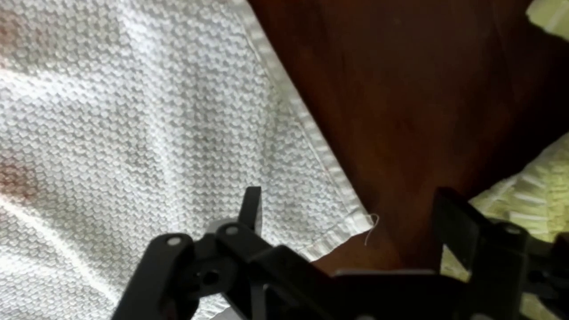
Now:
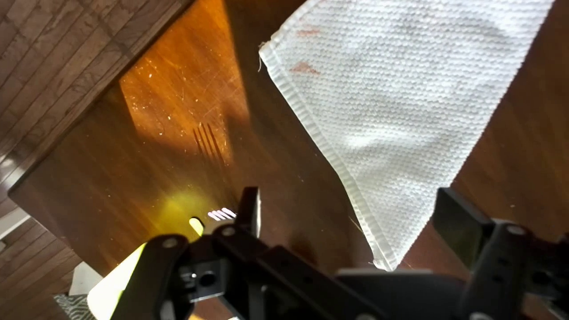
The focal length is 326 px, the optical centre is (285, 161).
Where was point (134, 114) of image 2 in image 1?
out of view
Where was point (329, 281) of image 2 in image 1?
on the gripper
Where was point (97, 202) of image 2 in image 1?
out of view
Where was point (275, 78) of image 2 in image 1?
out of view
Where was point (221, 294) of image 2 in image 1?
on the gripper
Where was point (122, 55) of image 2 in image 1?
out of view
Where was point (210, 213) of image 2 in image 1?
out of view
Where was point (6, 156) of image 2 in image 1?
out of view
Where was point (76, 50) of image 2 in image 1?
out of view
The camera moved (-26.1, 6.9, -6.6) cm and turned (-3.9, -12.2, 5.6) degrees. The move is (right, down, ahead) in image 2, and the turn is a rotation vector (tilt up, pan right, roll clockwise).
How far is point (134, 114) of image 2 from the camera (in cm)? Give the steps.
Match in image 1: out of view, so can't triangulate
Estimated depth: about 33.4 cm
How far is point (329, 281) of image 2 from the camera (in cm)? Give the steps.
Match in image 1: it moves with the camera, so can't triangulate
Estimated depth: about 8.4 cm
